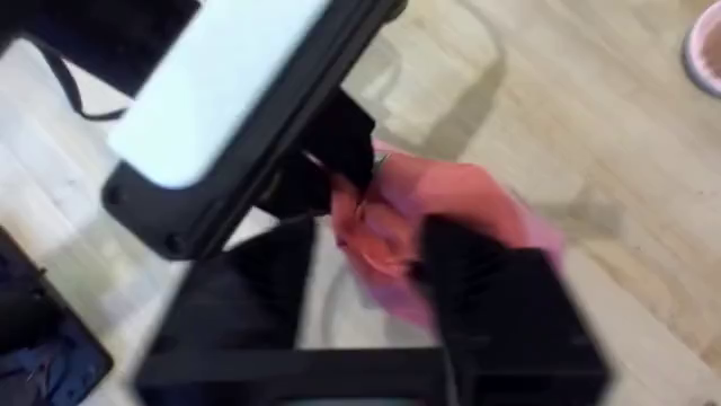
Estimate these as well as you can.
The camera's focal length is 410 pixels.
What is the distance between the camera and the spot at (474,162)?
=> 0.354 m.
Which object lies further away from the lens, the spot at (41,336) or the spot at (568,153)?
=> The spot at (41,336).
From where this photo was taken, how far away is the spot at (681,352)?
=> 0.320 m.
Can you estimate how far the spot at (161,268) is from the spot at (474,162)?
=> 0.310 m.
